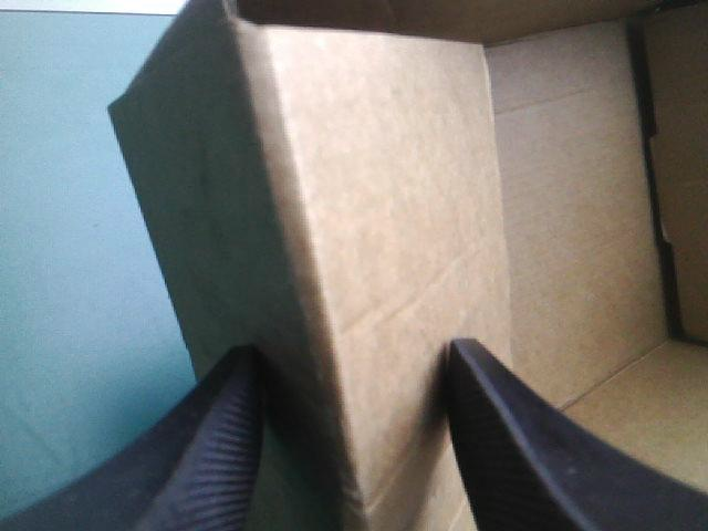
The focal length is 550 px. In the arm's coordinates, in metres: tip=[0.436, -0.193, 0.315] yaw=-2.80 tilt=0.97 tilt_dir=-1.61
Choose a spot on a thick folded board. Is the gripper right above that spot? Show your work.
Thick folded board: pixel (387, 199)
Going straight down, the gripper lands at: (357, 381)
Offset right in the image ~ -0.008 m (measured in the arm's xy plane; from this camera angle, the point appears right of the landing spot)
Offset up in the image ~ 0.029 m
Image right, in the arm's axes = (cos(yaw), sin(yaw)) = (cos(-2.80), sin(-2.80)) = (-0.942, -0.335)
Image up, in the arm's axes = (-sin(yaw), cos(yaw)) = (0.335, -0.942)
Move = offset right * image right + offset up * image up = -0.008 * (-0.942, -0.335) + 0.029 * (0.335, -0.942) = (0.017, -0.025) m
New position = tip + move = (0.436, -0.193) + (0.017, -0.025) = (0.453, -0.218) m
Length of the move = sqrt(0.017**2 + (-0.025)**2) = 0.030 m
Lined up (within 0.02 m)? 0.030 >= 0.02, so no
